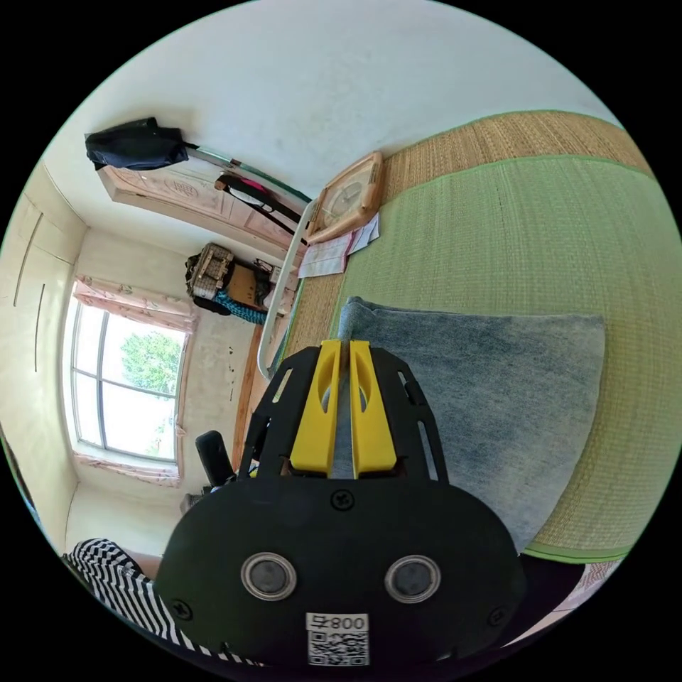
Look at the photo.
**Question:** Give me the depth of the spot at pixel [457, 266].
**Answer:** 31.4 centimetres

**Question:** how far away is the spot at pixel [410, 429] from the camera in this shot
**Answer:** 6.8 centimetres

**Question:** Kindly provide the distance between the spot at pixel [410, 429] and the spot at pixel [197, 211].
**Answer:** 196.6 centimetres

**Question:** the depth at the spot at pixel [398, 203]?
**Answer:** 45.7 centimetres

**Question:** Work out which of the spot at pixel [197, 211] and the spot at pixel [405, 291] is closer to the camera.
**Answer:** the spot at pixel [405, 291]

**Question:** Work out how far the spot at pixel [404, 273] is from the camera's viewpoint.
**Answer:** 40.5 centimetres

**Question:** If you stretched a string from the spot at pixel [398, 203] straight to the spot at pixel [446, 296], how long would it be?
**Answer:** 33.3 centimetres

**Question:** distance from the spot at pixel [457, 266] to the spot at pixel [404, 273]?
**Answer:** 12.0 centimetres

